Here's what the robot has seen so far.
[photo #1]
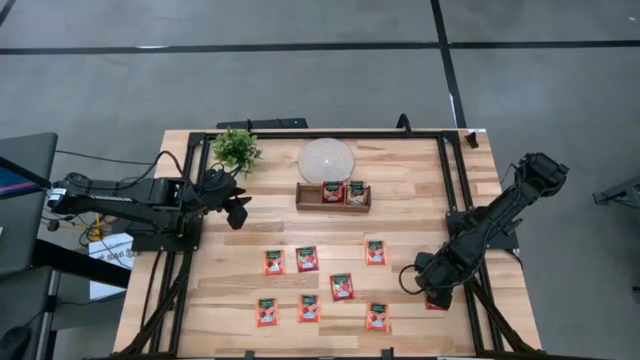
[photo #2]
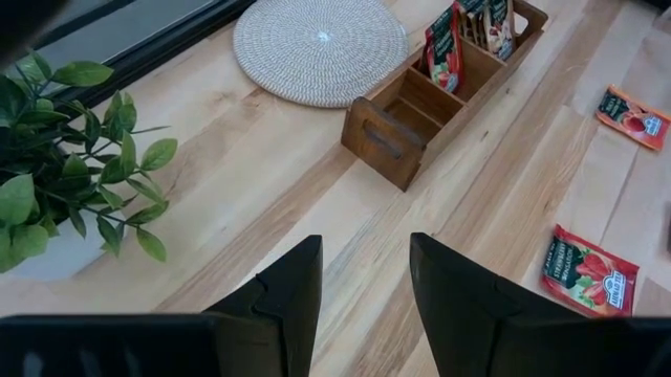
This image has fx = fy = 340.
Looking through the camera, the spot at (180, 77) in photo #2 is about 34.7 cm away.
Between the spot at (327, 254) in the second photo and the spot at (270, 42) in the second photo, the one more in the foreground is the spot at (327, 254) in the second photo.
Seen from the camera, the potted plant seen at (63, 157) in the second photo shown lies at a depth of 19.6 cm.
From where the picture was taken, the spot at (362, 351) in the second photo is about 24.5 cm away.
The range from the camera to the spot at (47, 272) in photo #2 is 22.8 cm.
